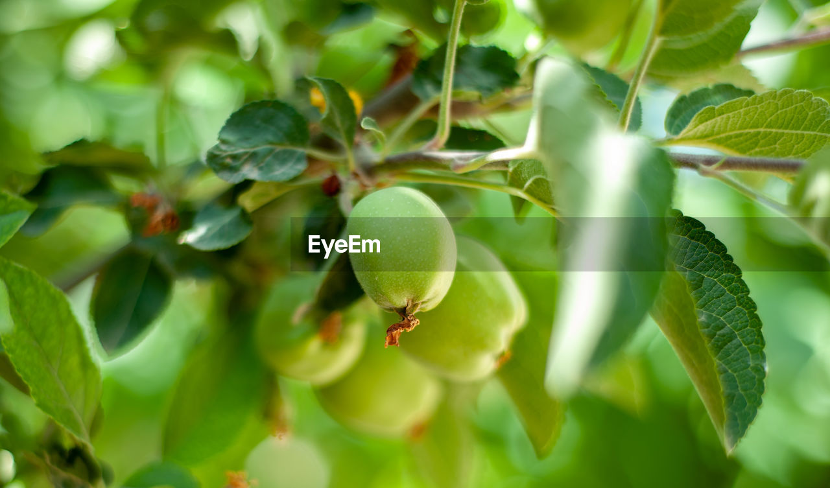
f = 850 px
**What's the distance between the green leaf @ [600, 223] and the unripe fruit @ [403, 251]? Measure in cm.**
7.0 centimeters

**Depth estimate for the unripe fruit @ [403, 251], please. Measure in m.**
0.210 meters

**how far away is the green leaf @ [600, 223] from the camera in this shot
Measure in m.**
0.150 meters

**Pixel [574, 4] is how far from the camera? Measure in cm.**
29.1 centimeters

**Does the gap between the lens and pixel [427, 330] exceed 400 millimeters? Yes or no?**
No

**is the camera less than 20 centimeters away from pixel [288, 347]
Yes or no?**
No

